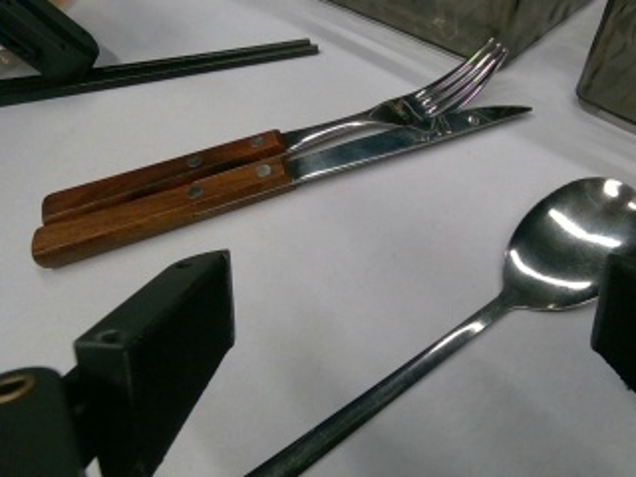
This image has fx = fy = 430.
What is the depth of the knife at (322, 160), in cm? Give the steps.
Physical span ≈ 18.8 cm
Opposite edges: (33, 251), (494, 107)
Span in the image = √((494 - 33)² + (251 - 107)²) = 483 px
Depth = focal length × physical span / span in the image = 430 × 18.8 / 483 = 16.7 cm
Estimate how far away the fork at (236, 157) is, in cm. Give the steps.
Physical span ≈ 19.6 cm
Opposite edges: (48, 224), (500, 65)
Span in the image = √((500 - 48)² + (224 - 65)²) = 479 px
Depth = focal length × physical span / span in the image = 430 × 19.6 / 479 = 17.6 cm
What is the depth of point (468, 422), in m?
0.117
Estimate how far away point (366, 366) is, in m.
0.129
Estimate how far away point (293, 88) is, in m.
0.215
